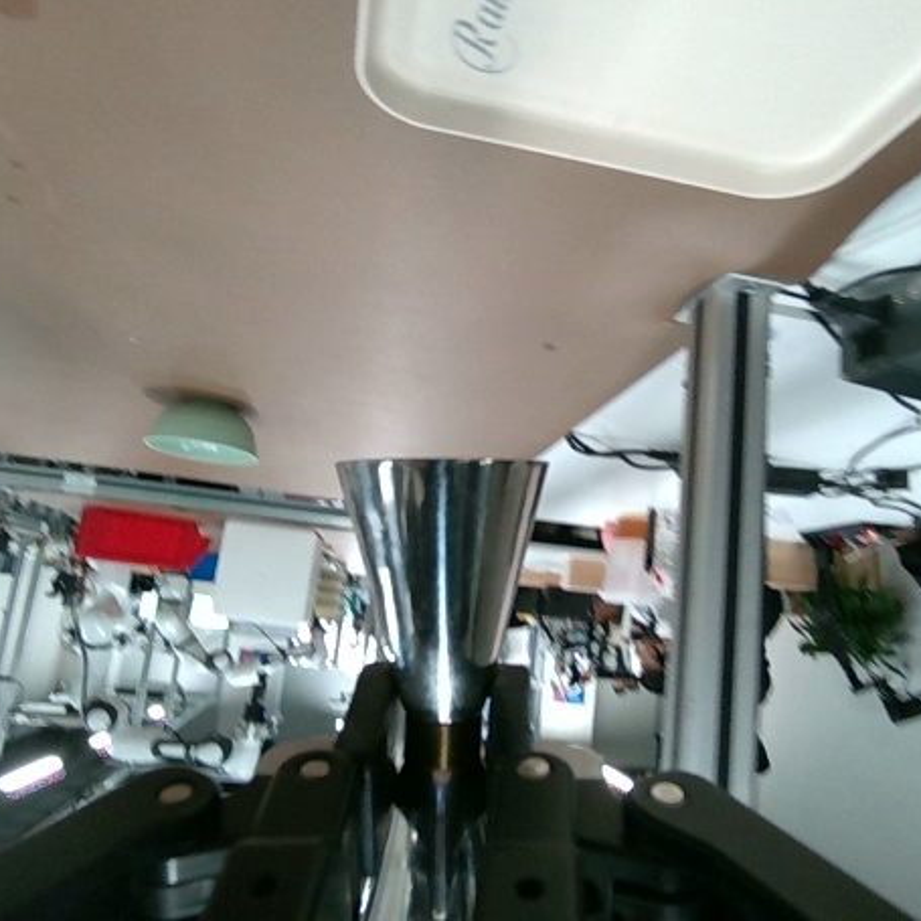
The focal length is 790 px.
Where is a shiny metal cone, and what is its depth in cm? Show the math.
Pixel: (442, 525)
Edges: (442, 460), (442, 723)
Apparent size = 723 - 460 = 263 px
Actual size ~ 4.7 cm
Distance from the camera = focal length * actual size / apparent size = 790 * 4.7 / 263 = 14.1 cm
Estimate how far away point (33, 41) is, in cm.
34.2
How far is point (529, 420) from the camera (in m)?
0.886
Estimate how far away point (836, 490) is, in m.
1.061
